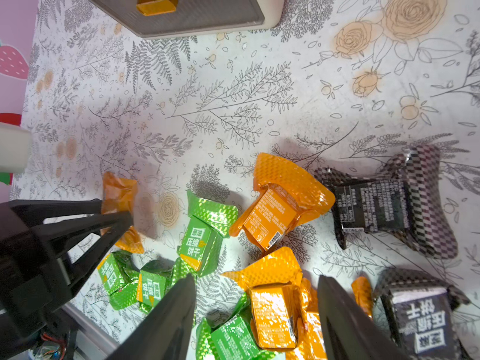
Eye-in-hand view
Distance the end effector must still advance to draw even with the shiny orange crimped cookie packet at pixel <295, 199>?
Looks like 8 cm.

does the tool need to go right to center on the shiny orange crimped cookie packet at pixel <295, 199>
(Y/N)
Y

